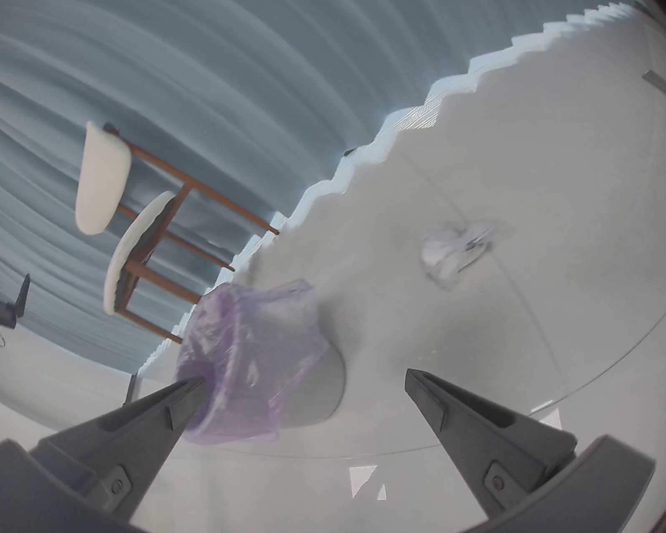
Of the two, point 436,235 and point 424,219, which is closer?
point 436,235

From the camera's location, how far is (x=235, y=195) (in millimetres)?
757

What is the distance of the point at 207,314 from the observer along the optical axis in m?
0.32

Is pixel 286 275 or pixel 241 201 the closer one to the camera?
pixel 286 275

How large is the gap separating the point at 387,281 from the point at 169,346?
69.20 inches

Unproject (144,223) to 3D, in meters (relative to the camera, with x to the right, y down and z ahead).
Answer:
(-0.433, -0.104, 0.386)

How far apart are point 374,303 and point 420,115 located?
24.17 inches

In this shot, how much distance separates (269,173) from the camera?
69.6 cm

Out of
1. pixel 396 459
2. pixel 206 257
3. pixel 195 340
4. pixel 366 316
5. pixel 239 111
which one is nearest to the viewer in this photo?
pixel 396 459

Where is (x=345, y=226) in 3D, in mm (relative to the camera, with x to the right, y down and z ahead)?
(34, -109, 586)

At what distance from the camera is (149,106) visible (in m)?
0.40

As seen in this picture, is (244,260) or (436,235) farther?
(244,260)

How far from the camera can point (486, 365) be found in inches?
9.65

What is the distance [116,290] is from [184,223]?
0.48 metres

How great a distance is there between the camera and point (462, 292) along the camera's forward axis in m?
0.32

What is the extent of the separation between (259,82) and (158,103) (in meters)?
0.31

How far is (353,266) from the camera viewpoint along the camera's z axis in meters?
0.50

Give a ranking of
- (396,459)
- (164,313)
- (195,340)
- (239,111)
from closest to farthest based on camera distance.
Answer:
(396,459) → (195,340) → (239,111) → (164,313)

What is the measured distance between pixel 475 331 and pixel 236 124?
0.80 metres

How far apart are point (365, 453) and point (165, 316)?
144.0 centimetres

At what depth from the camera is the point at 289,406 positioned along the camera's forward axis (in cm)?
27.3

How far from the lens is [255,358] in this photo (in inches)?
8.21

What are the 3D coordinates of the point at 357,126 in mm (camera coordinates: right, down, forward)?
(81, -416, 583)
